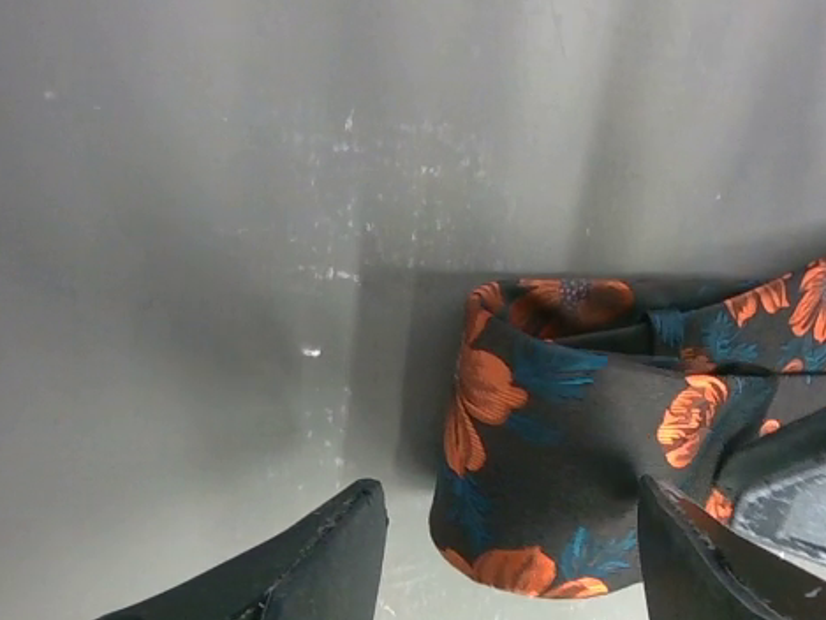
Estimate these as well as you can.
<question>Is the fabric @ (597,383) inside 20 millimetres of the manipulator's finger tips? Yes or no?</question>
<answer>no</answer>
